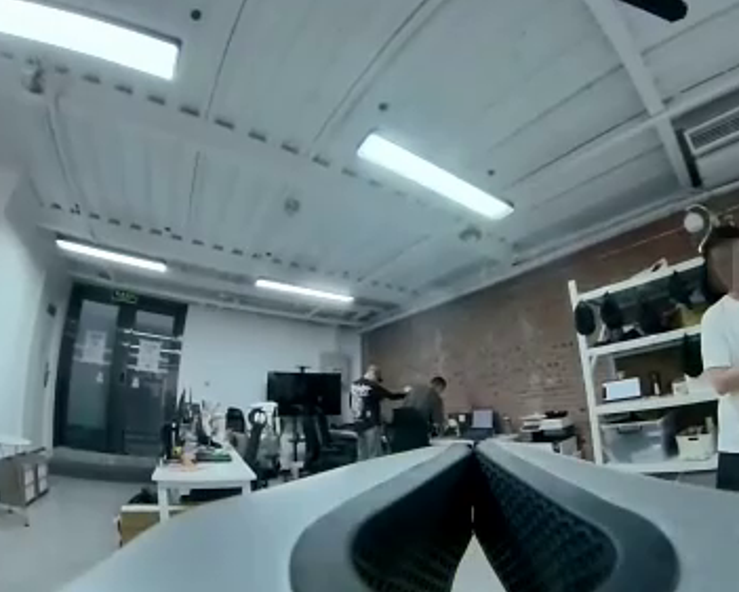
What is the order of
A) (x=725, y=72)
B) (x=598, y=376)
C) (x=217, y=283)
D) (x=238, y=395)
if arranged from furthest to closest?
1. (x=238, y=395)
2. (x=217, y=283)
3. (x=598, y=376)
4. (x=725, y=72)

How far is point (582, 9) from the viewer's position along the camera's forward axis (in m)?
0.991

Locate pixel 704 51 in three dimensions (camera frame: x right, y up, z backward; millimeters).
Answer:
(1808, 1480, -865)

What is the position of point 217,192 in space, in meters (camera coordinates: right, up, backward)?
(-1.404, 0.900, -2.866)

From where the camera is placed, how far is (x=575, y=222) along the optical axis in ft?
9.267

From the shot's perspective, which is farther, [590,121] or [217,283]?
[217,283]

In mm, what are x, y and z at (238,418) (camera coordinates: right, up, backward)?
(-1953, -1746, -4647)

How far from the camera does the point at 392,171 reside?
2.452m

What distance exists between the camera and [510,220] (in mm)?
2951

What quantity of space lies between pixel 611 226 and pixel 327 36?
9.047 ft

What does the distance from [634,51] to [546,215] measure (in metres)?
1.936

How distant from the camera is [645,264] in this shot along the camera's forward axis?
2074 mm

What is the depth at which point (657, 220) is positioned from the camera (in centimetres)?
199.4

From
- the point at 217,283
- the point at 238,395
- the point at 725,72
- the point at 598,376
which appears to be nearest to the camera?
the point at 725,72

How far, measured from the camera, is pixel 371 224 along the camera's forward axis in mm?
3259

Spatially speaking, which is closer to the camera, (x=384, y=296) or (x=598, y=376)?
(x=598, y=376)

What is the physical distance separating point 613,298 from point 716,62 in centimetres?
179.4

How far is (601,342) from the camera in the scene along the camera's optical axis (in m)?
1.994

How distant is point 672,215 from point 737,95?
1.183 meters

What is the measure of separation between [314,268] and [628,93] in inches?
154.94

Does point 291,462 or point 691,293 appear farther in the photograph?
point 291,462

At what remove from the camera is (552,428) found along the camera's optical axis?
2297 millimetres

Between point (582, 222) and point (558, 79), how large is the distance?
1903mm
